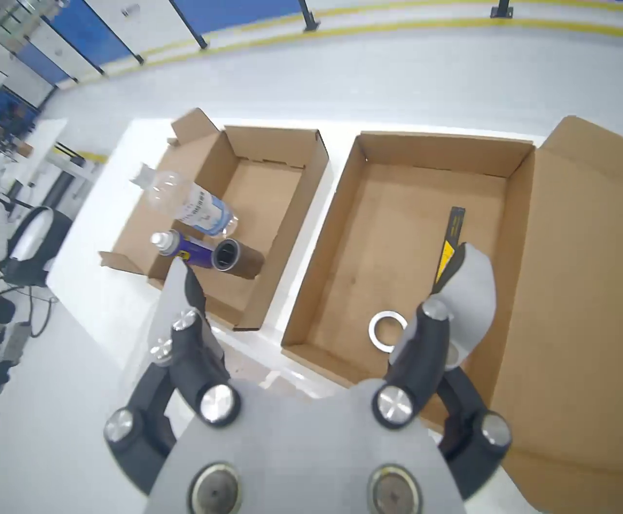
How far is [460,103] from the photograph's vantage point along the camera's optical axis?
129.3cm

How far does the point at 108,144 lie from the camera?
2704 mm

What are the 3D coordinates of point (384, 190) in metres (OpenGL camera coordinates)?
(0.115, 0.091, -0.362)

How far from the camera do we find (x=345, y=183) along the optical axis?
335 mm

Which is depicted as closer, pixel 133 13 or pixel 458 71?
pixel 458 71

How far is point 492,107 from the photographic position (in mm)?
1221

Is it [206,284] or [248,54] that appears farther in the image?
[248,54]

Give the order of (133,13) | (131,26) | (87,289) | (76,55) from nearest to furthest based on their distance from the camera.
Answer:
(87,289)
(133,13)
(131,26)
(76,55)

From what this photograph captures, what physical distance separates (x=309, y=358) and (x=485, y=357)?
18.5 centimetres

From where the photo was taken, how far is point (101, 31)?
9.564 feet

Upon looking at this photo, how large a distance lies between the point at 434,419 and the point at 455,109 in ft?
5.305

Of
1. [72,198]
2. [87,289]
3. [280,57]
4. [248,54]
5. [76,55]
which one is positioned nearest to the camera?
[87,289]

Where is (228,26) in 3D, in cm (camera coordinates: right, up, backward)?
(-88.0, 237.3, -233.3)

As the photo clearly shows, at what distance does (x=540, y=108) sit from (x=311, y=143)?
1534 millimetres

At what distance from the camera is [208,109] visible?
2164 millimetres

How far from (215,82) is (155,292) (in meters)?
2.608

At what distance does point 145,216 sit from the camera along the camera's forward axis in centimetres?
52.9

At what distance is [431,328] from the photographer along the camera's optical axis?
0.074 m

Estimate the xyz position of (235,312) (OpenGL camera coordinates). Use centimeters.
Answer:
(-12.3, -10.5, -38.1)

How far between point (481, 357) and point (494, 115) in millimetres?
1521

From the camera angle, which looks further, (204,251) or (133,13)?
(133,13)

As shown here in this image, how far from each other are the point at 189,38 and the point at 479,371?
4.078 metres

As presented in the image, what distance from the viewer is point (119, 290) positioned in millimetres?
514
